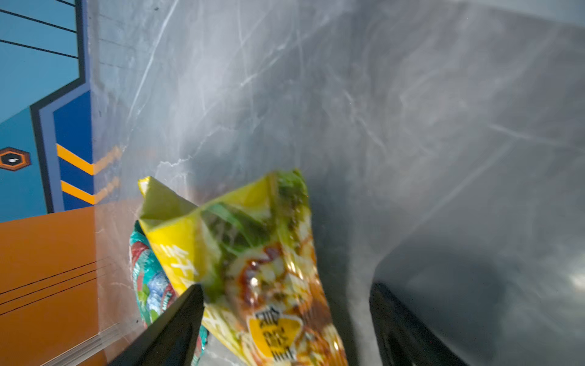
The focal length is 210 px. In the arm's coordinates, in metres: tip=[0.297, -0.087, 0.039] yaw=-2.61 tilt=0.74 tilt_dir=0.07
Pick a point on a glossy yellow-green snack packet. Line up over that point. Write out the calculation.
Glossy yellow-green snack packet: pixel (236, 244)
Where the gripper would land: (283, 294)
Gap right in the picture ≈ -0.005 m
Gap up in the picture ≈ 0.029 m
Picture right, in the arm's axes = (cos(yaw), sin(yaw)) = (cos(-2.61), sin(-2.61)) = (-0.862, -0.507)
Picture up, in the arm's axes = (-sin(yaw), cos(yaw)) = (0.507, -0.862)
Move = gap right × picture right + gap up × picture up = -0.005 × (-0.862, -0.507) + 0.029 × (0.507, -0.862) = (0.019, -0.022) m
Target = tip + move = (0.297, -0.087) + (0.019, -0.022) = (0.316, -0.109) m
Length of the move = √(0.019² + (-0.022)²) = 0.029 m
Already lined up (within 0.02 m)? 0.029 ≥ 0.02, so no
